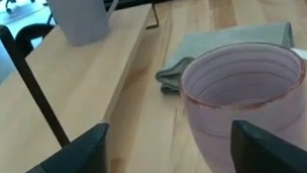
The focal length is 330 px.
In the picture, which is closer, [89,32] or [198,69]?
[198,69]

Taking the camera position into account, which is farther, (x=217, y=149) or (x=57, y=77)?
(x=57, y=77)

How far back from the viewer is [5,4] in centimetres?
450.0

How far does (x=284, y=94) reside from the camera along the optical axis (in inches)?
7.94

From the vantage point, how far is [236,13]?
0.578 meters

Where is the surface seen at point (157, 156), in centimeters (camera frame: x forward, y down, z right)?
(33.4, 7.0, 0.3)

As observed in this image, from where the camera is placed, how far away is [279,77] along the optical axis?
251mm

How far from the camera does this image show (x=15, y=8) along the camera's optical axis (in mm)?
4406

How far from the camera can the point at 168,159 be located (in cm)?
32.6

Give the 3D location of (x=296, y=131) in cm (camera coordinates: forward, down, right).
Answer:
(22.1, 3.0, 9.4)

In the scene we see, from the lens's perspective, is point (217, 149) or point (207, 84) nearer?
point (217, 149)

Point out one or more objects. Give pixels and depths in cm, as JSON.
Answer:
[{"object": "blue-grey mug", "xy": [80, 6], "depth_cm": 47.5}]

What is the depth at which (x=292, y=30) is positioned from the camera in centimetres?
47.9

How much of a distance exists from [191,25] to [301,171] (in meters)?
0.532

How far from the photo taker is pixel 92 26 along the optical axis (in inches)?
19.63

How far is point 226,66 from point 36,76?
296 millimetres

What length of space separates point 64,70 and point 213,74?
252 mm

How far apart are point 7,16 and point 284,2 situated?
14.015 ft
